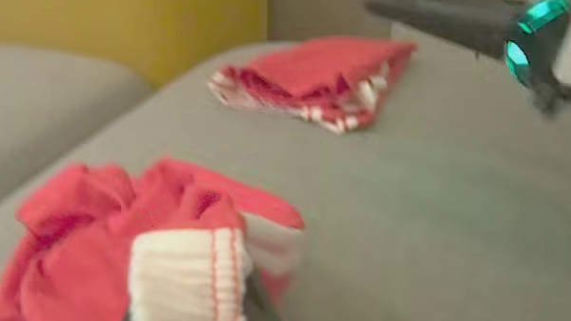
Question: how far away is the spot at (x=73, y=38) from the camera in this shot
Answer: 83.0 cm.

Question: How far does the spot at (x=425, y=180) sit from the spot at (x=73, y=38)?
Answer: 70.1 cm.

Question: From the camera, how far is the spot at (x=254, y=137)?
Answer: 46.4 cm.

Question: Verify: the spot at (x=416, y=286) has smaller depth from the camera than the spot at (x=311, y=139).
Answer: Yes.

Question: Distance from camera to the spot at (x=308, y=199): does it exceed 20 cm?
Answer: Yes.

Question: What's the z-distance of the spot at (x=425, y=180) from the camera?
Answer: 40.7 cm.

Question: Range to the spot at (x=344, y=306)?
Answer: 28.4 cm.

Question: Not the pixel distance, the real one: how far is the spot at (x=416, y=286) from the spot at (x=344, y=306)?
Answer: 4.9 cm.

